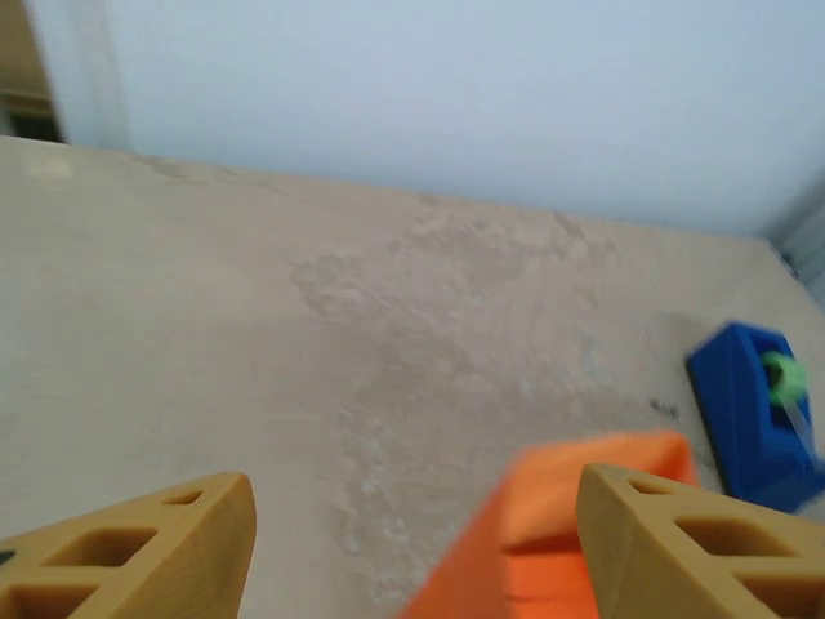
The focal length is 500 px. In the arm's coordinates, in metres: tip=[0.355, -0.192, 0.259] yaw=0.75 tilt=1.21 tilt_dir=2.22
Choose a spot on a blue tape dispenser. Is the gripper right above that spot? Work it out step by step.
Blue tape dispenser: at (754, 413)
Spot straight below the gripper: below the picture
Error right in the picture ≈ 0.346 m
Error up in the picture ≈ 0.175 m
Picture right, in the arm's axes = (cos(yaw), sin(yaw)) = (cos(0.75), sin(0.75)) = (0.732, 0.682)
Picture up, in the arm's axes = (-sin(yaw), cos(yaw)) = (-0.682, 0.732)
Move = error right · picture right + error up · picture up = 0.346 · (0.732, 0.682) + 0.175 · (-0.682, 0.732) = (0.134, 0.364) m
Goal = tip + move = (0.355, -0.192) + (0.134, 0.364) = (0.489, 0.172) m
Length of the move = √(0.134² + 0.364²) = 0.388 m
Lined up (within 0.02 m)? 0.388 ≥ 0.02, so no
